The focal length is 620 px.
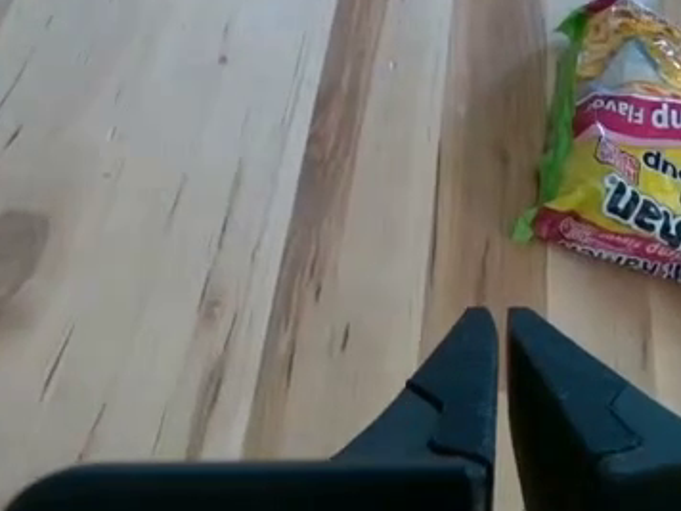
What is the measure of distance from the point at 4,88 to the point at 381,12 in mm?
122

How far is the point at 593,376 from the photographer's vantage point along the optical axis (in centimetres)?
7.4

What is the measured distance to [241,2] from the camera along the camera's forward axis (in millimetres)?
211

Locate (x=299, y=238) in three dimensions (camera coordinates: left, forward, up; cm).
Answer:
(1.1, 18.5, 0.5)

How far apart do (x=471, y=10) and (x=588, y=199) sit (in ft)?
0.33

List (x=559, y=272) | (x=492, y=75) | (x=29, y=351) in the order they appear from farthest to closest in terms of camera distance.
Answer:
(x=492, y=75) → (x=559, y=272) → (x=29, y=351)

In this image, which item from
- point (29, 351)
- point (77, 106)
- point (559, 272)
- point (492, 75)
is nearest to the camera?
point (29, 351)

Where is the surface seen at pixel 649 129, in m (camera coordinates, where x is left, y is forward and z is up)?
(-0.107, 0.199, 0.044)

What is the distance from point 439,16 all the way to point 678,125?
9.9cm

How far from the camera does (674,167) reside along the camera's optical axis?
197 millimetres

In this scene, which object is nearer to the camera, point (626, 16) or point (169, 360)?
point (169, 360)

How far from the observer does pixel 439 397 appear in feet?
0.23

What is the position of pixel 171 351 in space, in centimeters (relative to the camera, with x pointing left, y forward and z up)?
(4.1, 16.5, -2.4)

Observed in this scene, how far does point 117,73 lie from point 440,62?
10.9cm

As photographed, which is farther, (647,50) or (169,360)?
(647,50)

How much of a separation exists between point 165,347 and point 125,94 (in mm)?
75

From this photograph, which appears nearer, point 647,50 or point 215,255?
point 215,255

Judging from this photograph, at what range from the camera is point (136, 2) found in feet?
0.66

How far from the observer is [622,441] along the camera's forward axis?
0.193ft

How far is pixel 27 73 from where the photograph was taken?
0.597 feet

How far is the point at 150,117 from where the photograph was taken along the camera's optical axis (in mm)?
187

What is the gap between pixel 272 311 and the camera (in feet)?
0.58

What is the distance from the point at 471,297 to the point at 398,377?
0.118ft
